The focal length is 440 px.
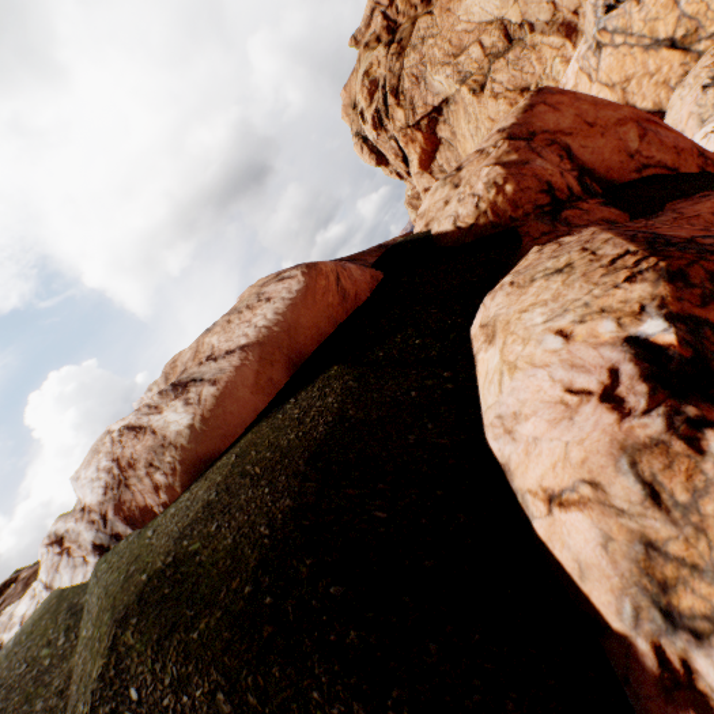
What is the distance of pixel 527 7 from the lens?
97.7 feet

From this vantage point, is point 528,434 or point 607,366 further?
point 528,434

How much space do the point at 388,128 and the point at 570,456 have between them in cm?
4300

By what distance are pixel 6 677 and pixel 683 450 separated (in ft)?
20.2

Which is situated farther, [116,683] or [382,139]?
[382,139]

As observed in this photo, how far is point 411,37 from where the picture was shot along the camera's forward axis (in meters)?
36.8

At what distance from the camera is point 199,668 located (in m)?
3.17

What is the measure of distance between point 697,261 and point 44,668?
6.63 metres

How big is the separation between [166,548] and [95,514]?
1.97 m

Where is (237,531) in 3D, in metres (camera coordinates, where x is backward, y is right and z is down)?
(-4.04, -1.09, 1.56)

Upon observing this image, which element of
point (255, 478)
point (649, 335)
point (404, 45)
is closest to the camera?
point (649, 335)

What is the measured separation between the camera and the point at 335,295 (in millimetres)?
6833

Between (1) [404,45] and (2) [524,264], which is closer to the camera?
(2) [524,264]

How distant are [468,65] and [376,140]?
37.4 ft

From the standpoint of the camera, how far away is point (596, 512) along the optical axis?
9.11 feet

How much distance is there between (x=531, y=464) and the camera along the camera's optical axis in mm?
3340

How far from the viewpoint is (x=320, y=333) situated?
648 centimetres

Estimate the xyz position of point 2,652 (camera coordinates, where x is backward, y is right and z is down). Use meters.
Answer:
(-4.77, -3.78, 3.12)

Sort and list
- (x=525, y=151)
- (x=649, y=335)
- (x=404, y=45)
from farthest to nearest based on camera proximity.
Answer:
(x=404, y=45)
(x=525, y=151)
(x=649, y=335)

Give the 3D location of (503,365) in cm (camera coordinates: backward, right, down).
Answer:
(-392, 130, 6)

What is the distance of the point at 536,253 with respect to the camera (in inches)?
210

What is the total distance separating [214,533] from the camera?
4.16m

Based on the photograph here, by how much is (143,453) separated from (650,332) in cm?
580
